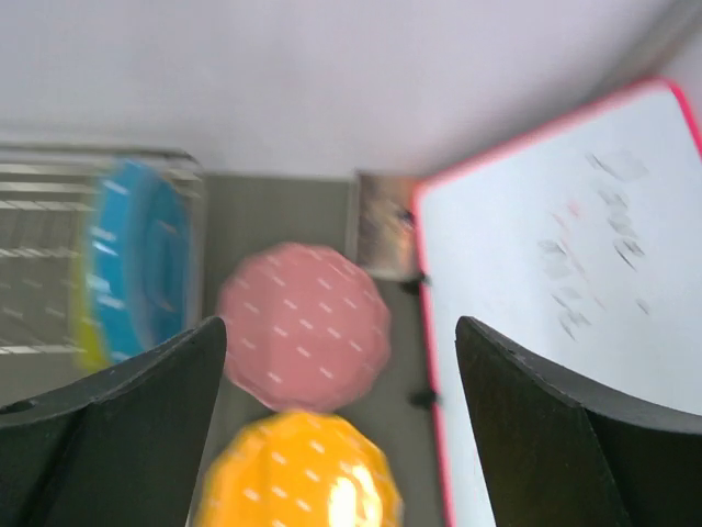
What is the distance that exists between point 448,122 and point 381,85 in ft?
0.340

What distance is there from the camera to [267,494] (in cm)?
42.8

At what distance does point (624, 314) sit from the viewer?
0.377 metres

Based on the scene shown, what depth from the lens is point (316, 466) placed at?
1.466 ft

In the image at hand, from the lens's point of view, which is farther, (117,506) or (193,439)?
(193,439)

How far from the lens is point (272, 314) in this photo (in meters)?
0.505

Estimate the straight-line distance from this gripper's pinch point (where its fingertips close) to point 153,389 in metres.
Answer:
0.069

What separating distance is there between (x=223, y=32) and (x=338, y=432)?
0.410 metres

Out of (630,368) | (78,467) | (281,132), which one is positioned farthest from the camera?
(281,132)

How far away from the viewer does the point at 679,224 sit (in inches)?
14.30

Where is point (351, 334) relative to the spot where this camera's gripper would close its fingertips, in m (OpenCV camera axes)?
(0.004, 0.059, 0.362)

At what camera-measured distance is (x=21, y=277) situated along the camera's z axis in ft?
1.570

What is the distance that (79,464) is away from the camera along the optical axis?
67 mm

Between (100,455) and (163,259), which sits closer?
(100,455)

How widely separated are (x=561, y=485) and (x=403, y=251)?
18.79 inches

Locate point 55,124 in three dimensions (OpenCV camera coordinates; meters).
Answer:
(-0.340, -0.164, 0.489)

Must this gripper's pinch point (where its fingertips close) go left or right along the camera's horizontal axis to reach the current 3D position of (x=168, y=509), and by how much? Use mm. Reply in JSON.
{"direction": "left", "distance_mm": 40}

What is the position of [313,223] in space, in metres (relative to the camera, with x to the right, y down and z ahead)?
(-0.050, -0.058, 0.569)

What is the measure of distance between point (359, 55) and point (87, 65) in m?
0.267

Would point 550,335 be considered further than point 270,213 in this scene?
No

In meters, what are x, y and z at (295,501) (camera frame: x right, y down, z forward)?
(-0.056, 0.236, 0.431)

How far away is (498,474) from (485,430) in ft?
0.042

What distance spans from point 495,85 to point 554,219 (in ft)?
0.518

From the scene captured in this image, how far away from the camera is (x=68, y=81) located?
1.427ft

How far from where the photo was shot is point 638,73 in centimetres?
42.1

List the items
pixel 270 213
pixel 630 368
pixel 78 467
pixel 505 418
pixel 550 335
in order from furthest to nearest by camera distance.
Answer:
pixel 270 213 > pixel 550 335 > pixel 630 368 > pixel 505 418 > pixel 78 467

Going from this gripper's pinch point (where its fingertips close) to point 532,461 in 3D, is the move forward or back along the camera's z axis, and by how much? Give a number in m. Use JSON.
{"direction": "back", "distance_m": 0.059}
